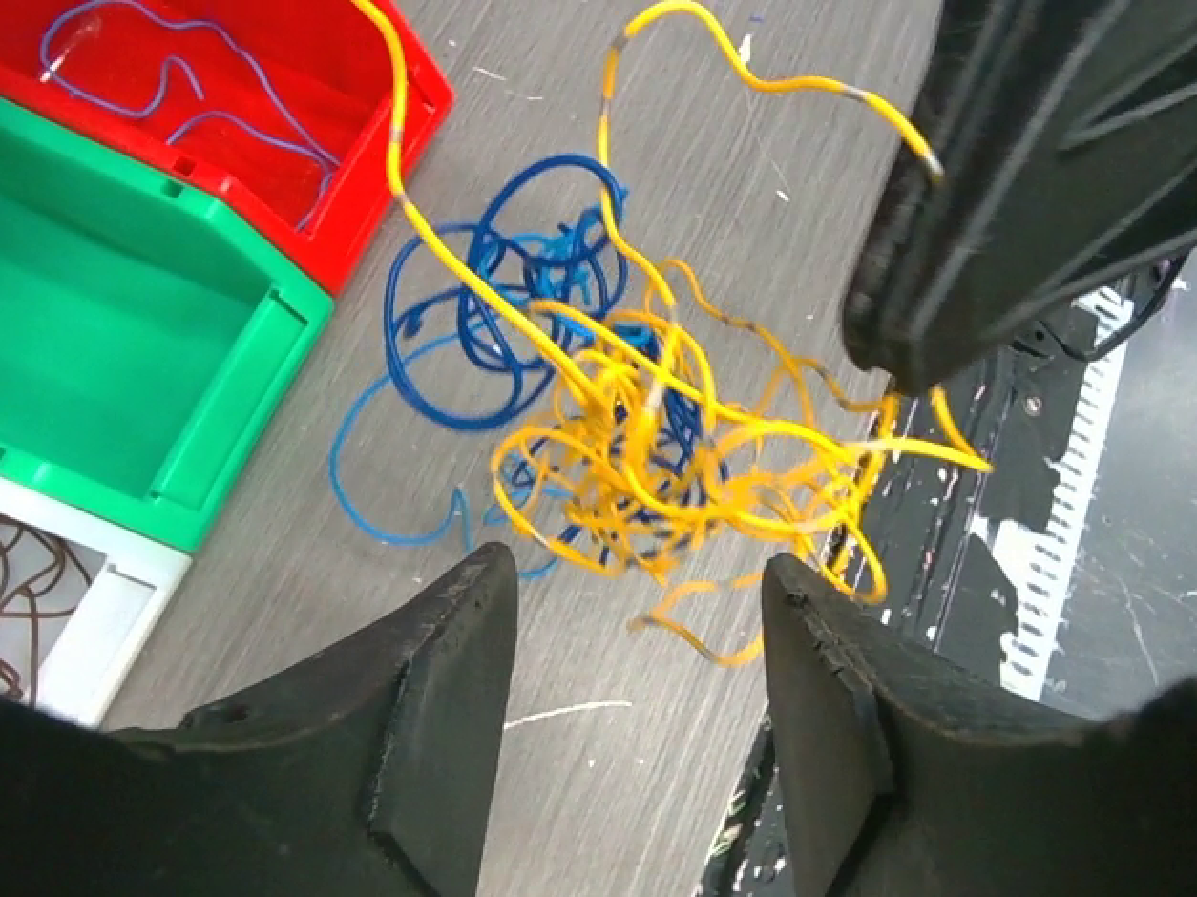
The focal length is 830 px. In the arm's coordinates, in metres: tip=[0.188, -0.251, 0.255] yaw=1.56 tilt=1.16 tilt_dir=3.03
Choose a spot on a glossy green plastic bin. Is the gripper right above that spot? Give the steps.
Glossy green plastic bin: at (84, 323)
Where the gripper would land: (520, 641)
Offset right in the picture ≈ -0.196 m
Offset up in the picture ≈ 0.131 m
Picture right, in the arm's axes = (cos(yaw), sin(yaw)) = (cos(1.56), sin(1.56)) = (0.011, 1.000)
Picture up, in the arm's axes = (-sin(yaw), cos(yaw)) = (-1.000, 0.011)
Move = offset right × picture right + offset up × picture up = -0.196 × (0.011, 1.000) + 0.131 × (-1.000, 0.011) = (-0.133, -0.195) m
Target = tip + move = (0.188, -0.251) + (-0.133, -0.195) = (0.055, -0.446) m
Length of the move = √((-0.133)² + (-0.195)²) = 0.236 m
Lined up (within 0.02 m)? 0.236 ≥ 0.02, so no
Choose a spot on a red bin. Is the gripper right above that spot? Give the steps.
Red bin: at (117, 46)
Where the gripper would land: (520, 641)
Offset right in the picture ≈ -0.202 m
Offset up in the picture ≈ 0.266 m
Picture right, in the arm's axes = (cos(yaw), sin(yaw)) = (cos(1.56), sin(1.56)) = (0.011, 1.000)
Picture up, in the arm's axes = (-sin(yaw), cos(yaw)) = (-1.000, 0.011)
Move = offset right × picture right + offset up × picture up = -0.202 × (0.011, 1.000) + 0.266 × (-1.000, 0.011) = (-0.268, -0.199) m
Target = tip + move = (0.188, -0.251) + (-0.268, -0.199) = (-0.080, -0.450) m
Length of the move = √((-0.268)² + (-0.199)²) = 0.334 m
Lined up (within 0.02 m)? 0.334 ≥ 0.02, so no
